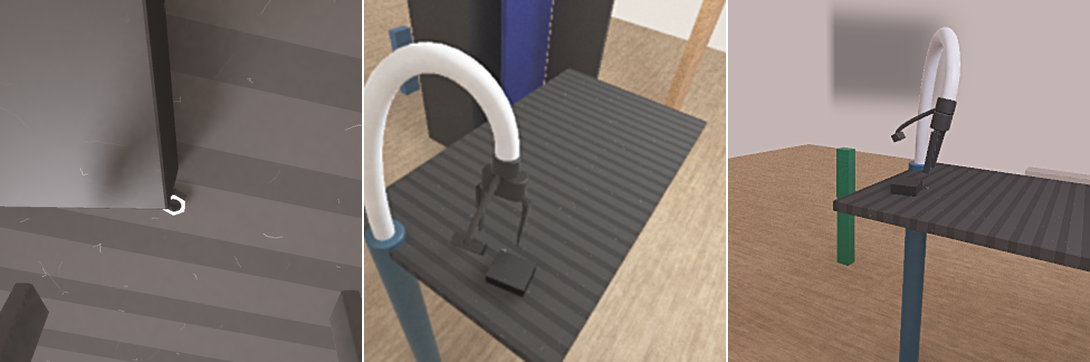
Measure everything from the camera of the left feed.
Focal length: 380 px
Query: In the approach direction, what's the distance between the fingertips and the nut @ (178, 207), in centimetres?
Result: The along-axis distance from the fingertips to the nut @ (178, 207) works out to 5.4 cm.
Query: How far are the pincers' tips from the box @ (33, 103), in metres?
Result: Measured at the fingertips, my distance to the box @ (33, 103) is 0.078 m.
